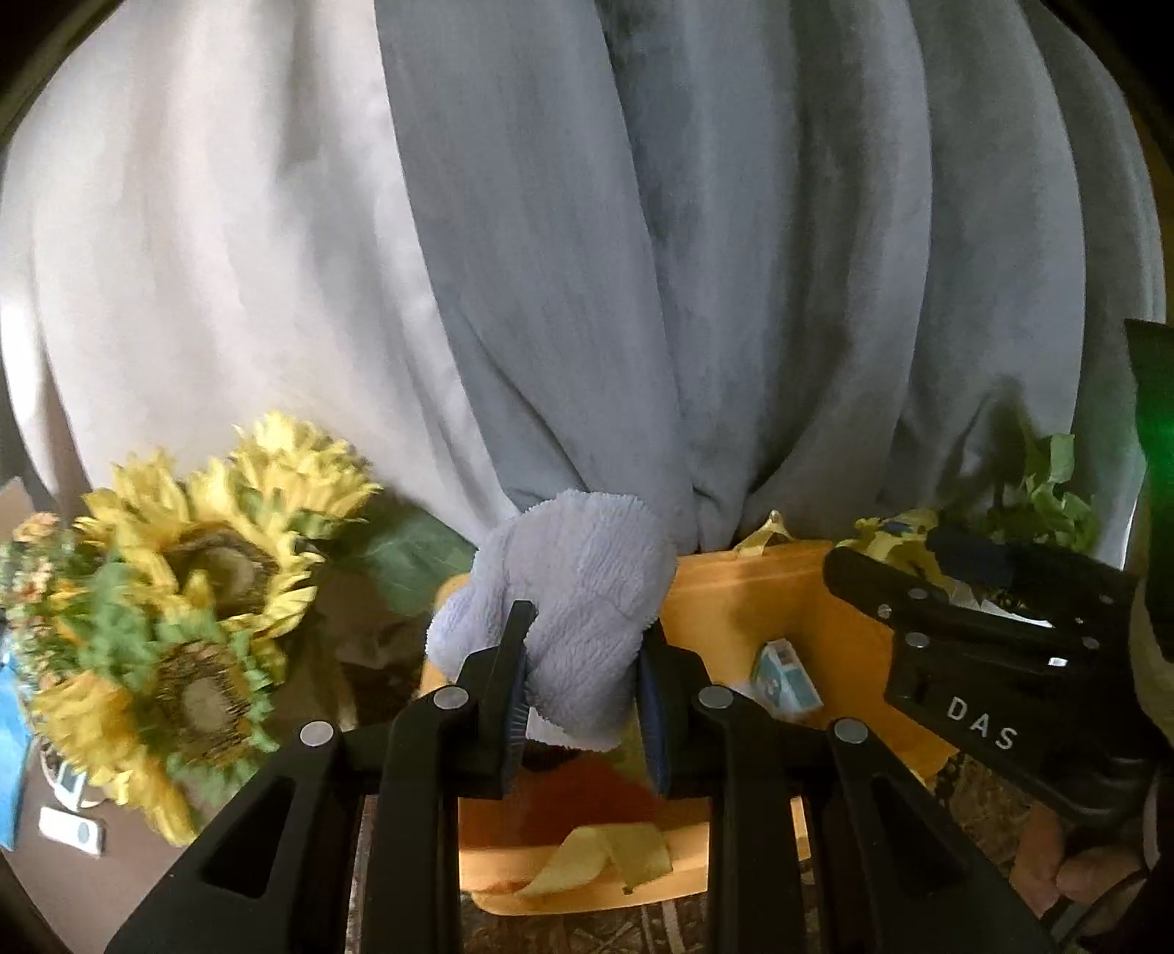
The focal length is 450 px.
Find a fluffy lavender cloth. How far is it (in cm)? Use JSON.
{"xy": [573, 580], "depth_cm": 9.7}
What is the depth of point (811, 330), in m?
0.26
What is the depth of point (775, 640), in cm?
32.9
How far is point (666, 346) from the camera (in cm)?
24.2
